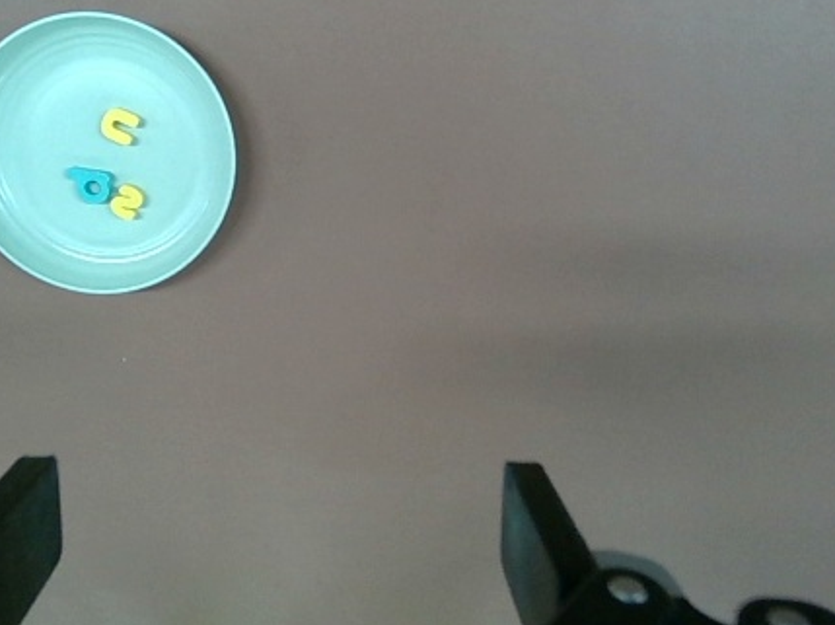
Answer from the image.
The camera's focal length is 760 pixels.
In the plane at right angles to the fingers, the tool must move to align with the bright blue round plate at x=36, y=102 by 202 mm to the left and 88 mm up.
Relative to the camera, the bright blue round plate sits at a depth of 538 mm.
